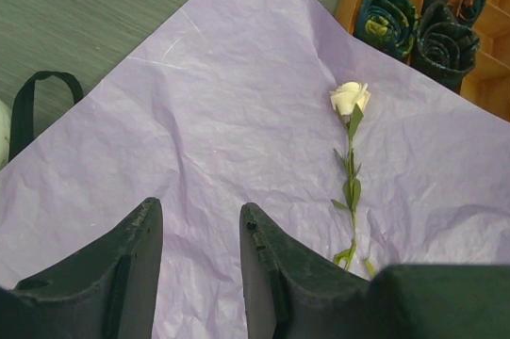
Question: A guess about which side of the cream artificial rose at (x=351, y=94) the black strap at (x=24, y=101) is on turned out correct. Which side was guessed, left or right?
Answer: Left

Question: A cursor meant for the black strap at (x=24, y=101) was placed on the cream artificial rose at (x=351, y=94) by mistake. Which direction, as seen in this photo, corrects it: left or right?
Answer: Left

